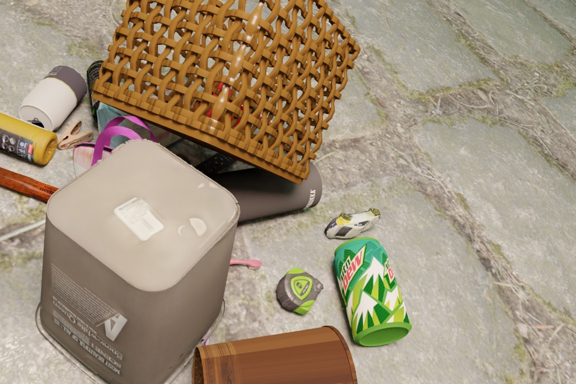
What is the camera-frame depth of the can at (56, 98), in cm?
78.3
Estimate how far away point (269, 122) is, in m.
0.931
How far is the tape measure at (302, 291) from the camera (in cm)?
72.1
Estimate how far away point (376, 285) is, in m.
0.689
